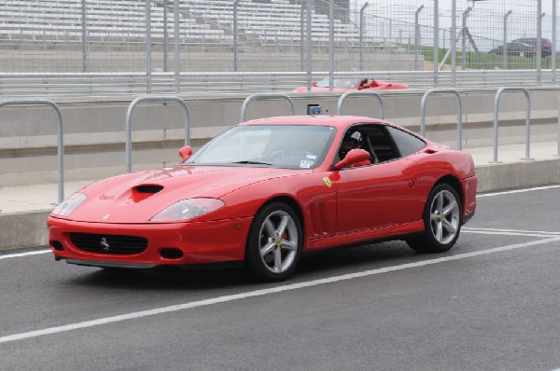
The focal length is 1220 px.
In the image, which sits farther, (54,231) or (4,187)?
(4,187)

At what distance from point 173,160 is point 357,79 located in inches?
218

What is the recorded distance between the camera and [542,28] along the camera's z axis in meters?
24.5

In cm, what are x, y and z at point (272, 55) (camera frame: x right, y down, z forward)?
(-13, -208, 1955)

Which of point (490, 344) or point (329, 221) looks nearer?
point (490, 344)

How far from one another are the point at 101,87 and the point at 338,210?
26.6 feet

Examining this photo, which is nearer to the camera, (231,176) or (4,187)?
(231,176)

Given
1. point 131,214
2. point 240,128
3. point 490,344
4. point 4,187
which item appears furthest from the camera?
point 4,187

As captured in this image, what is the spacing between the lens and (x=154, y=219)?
329 inches

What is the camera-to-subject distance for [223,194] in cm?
850

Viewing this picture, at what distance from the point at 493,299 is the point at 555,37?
17775 millimetres

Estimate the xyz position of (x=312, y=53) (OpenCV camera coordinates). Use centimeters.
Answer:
(52, -213, 1972)

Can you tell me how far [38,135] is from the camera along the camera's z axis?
49.1 ft

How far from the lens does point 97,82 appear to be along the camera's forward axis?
16750mm

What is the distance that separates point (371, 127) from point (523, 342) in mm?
3745

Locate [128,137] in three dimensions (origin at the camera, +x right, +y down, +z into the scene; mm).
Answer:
(-1560, -494, 12570)

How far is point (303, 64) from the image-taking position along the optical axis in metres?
19.7

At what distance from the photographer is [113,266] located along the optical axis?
8.44 m

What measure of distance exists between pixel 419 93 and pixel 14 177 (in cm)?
855

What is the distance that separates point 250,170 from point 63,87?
7.80m

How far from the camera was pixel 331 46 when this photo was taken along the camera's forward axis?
19812 millimetres

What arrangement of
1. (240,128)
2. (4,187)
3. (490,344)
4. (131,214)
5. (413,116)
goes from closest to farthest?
1. (490,344)
2. (131,214)
3. (240,128)
4. (4,187)
5. (413,116)

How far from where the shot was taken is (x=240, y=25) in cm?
1884
